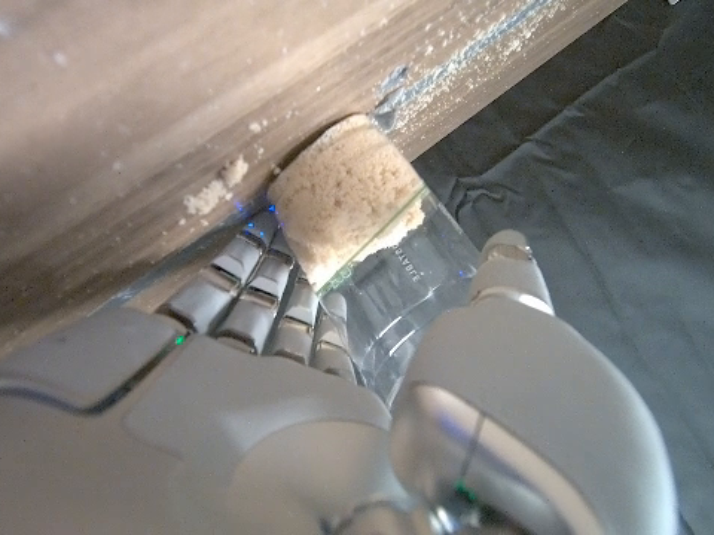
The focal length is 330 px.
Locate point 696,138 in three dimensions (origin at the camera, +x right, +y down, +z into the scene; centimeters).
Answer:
(52.7, -18.4, 57.3)

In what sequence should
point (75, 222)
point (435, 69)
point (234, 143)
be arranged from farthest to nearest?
point (435, 69) > point (234, 143) > point (75, 222)

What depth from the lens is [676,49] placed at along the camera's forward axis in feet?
1.916

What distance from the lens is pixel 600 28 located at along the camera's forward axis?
56.6cm

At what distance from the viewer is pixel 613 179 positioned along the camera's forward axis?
1.762ft

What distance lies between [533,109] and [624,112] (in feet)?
0.492

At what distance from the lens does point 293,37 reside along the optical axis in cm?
7.5

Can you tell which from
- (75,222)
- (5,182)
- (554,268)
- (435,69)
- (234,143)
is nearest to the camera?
(5,182)

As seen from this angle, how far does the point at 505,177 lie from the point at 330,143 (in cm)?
45.1

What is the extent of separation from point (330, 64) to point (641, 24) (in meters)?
0.728

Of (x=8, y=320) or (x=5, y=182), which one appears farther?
(x=8, y=320)

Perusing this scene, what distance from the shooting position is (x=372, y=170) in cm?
11.6

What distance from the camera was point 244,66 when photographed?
0.233 ft

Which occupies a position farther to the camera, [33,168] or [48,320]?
[48,320]

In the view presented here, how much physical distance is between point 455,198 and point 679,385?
0.431 metres

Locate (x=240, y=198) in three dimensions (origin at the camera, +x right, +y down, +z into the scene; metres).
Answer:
(-0.048, -0.026, 0.132)

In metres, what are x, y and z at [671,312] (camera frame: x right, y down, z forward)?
(0.472, 0.065, 0.542)

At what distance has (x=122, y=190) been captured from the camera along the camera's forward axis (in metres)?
0.077

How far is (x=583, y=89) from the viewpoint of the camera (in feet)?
1.783

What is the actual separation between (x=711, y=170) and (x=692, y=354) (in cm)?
26.8

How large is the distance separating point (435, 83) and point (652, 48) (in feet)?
2.004

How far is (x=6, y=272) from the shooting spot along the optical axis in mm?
72

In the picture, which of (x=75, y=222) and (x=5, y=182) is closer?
(x=5, y=182)
